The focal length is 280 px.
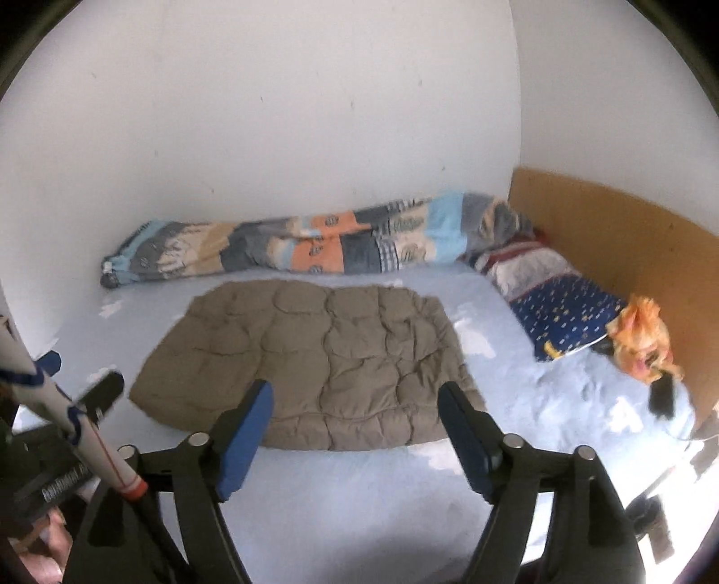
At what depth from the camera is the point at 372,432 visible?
11.85 inches

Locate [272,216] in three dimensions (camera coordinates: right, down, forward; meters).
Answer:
(-0.414, -0.468, 1.288)

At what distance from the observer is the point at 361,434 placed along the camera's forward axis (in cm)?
30.1

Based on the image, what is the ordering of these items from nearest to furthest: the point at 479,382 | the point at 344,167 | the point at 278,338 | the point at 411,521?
the point at 411,521 → the point at 278,338 → the point at 479,382 → the point at 344,167

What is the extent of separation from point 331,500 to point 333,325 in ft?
0.86

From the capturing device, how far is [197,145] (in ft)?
3.49

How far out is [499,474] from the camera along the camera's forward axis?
0.06 m

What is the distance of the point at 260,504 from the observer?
26.8cm

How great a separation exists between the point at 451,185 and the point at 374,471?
1317 mm

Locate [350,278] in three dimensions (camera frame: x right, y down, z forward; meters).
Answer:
(-0.012, -0.098, 0.863)

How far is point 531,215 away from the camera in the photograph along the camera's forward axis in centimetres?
104.4

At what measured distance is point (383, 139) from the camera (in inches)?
43.90

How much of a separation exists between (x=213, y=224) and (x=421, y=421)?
3.884ft

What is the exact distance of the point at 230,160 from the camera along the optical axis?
112.9cm

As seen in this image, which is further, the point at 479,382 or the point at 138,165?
the point at 138,165

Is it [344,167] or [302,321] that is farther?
[344,167]

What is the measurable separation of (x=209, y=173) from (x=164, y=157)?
333 millimetres

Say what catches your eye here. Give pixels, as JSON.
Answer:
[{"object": "orange cloth", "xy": [642, 341]}]
